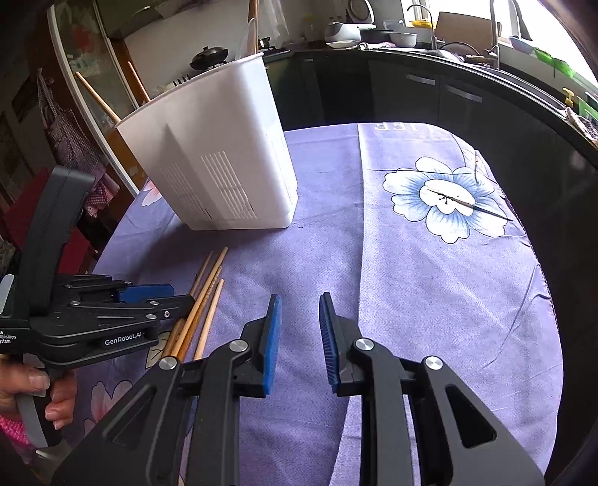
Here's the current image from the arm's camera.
Depth-wise, point (255, 268) exceeds point (203, 102) by 8.2 centimetres.
The depth of point (422, 255) is 17.4 centimetres.
The camera depth at point (248, 304) is 18.4 centimetres.
In terms of distance to the camera, between point (162, 381) and point (126, 362) the larger belongs to point (126, 362).
